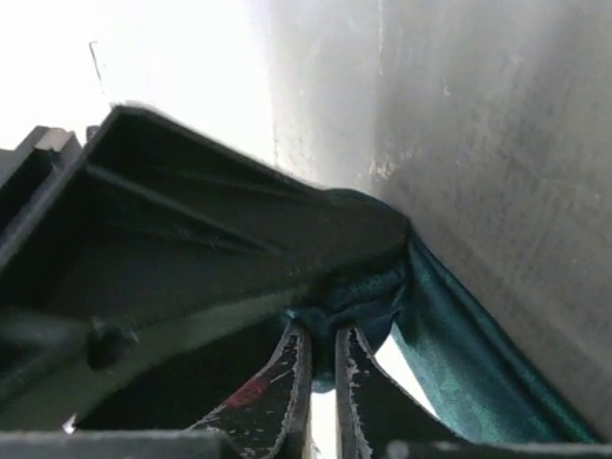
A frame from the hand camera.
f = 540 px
The range from the camera to the spot at (x=359, y=241) is five inches.
When the spot at (x=300, y=165) and the spot at (x=411, y=257) are compared by distance to the camera, the closer is the spot at (x=411, y=257).
Of the spot at (x=497, y=221) and the spot at (x=172, y=136), the one sitting further away is the spot at (x=172, y=136).
The camera is separated from the spot at (x=233, y=437) by three inches.
Along the camera's viewing axis, the spot at (x=587, y=164) is three inches out.
